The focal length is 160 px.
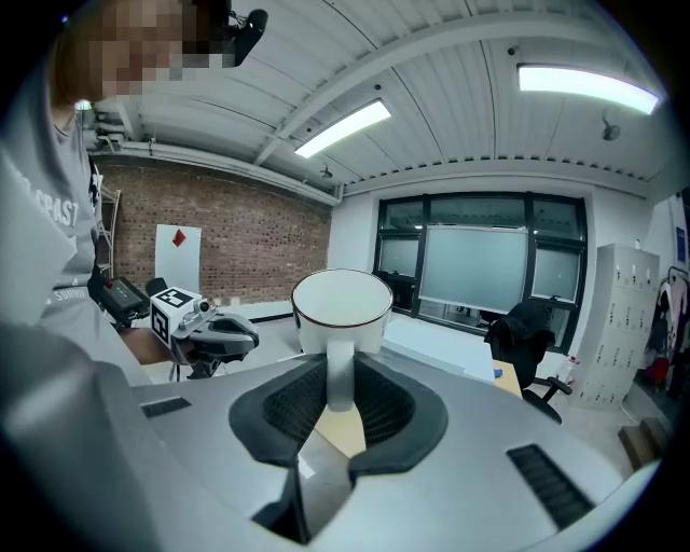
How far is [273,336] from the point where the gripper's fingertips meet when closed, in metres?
2.81

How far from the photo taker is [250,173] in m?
2.15

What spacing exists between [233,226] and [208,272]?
83.7cm

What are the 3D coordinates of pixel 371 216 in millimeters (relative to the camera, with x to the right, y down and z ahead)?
(584, -1126, 3117)

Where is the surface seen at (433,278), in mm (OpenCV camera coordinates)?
(1613, 106, 2640)

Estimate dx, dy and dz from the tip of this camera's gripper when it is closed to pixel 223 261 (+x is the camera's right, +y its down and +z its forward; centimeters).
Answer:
(-192.3, -23.6, 221.3)

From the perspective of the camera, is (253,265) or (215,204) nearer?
(215,204)

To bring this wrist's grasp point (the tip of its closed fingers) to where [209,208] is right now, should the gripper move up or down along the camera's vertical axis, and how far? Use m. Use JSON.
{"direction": "up", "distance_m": 1.052}

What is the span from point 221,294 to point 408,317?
11.024 feet

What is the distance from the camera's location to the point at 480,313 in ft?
6.97

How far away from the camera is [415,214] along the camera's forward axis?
9.491ft

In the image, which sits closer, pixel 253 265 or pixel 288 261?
pixel 253 265

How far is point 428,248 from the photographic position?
8.877 feet

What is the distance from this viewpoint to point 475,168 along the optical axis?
172.0 centimetres

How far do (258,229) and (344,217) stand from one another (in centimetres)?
185.8

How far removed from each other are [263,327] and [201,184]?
8.564 feet

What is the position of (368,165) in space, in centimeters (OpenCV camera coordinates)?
(45.4, -186.4, 251.7)

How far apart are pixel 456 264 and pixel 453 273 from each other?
0.15m

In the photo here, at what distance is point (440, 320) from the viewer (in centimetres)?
253.9

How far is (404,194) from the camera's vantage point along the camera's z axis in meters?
2.81

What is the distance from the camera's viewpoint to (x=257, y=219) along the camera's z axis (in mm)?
2632

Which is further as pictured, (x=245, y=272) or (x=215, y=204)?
(x=245, y=272)

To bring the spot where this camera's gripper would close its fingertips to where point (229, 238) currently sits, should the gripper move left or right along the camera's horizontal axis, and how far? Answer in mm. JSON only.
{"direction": "left", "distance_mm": 1843}

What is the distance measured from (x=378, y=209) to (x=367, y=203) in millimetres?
296

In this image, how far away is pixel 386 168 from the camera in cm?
253.6
